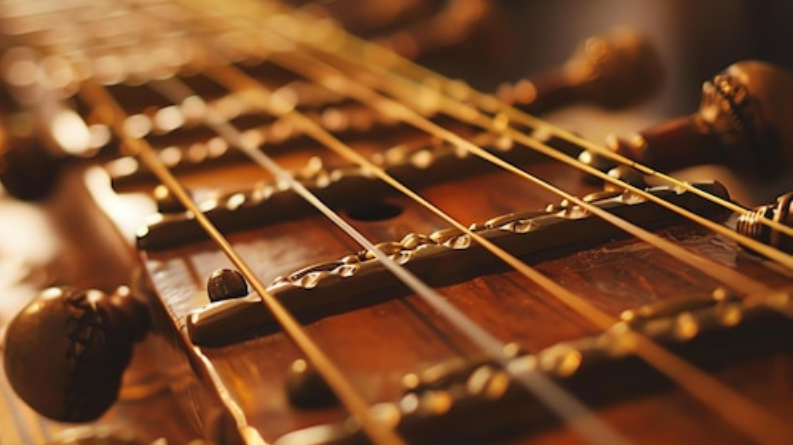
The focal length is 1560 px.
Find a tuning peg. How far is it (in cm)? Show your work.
Location: (594, 75)
Edges: (503, 101), (659, 59)
Size in pixels = √((659 - 503)² + (101 - 59)²) = 162 px
Actual size ≈ 4.9 cm
Distance from the camera = focal length · actual size / size in pixels = 1560 · 4.9 / 162 = 47.2 cm
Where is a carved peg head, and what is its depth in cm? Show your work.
Location: (72, 350)
Edges: (21, 397), (131, 297)
Size in pixels = √((131 - 21)² + (397 - 297)²) = 149 px
Actual size ≈ 3.1 cm
Distance from the camera = focal length · actual size / size in pixels = 1560 · 3.1 / 149 = 32.5 cm
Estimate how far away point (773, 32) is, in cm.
59.2
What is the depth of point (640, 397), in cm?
27.8
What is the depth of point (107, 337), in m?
0.33
